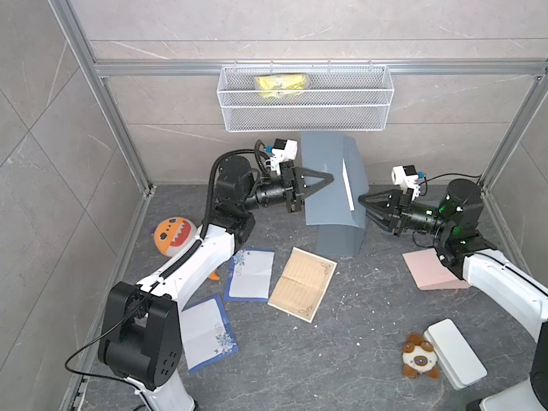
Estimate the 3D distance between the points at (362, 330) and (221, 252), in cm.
47.5
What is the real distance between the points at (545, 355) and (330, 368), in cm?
49.4
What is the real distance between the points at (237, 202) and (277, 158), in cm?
15.1
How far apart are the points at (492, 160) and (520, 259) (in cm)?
33.3
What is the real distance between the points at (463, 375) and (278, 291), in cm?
47.6
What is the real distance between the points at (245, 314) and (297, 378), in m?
0.210
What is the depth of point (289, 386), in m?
0.823
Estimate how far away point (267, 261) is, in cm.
102.9
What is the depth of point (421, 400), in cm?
80.5
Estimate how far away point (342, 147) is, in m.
0.758
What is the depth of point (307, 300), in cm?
95.7
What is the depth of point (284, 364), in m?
0.856
